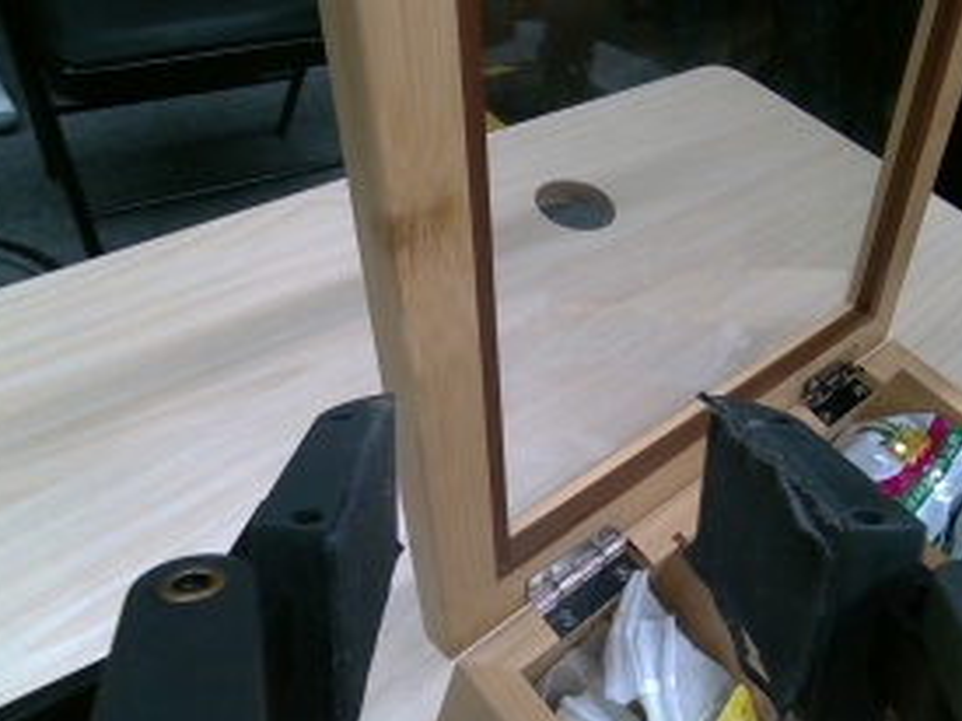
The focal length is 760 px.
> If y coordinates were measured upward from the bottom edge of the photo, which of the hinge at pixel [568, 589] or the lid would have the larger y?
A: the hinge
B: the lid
B
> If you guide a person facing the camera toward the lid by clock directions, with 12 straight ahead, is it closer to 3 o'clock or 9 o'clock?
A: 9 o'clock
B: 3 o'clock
A
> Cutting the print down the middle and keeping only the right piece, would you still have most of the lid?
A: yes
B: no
A
